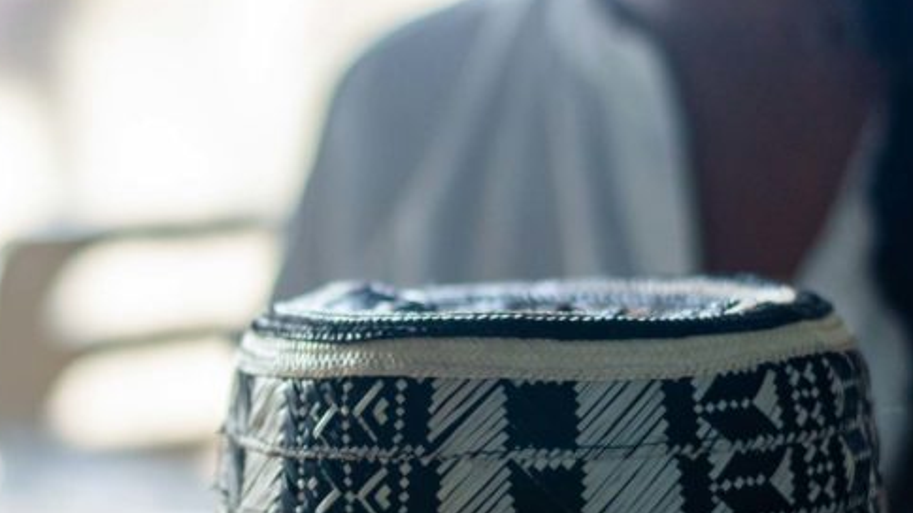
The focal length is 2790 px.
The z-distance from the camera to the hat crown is 27.9 inches.
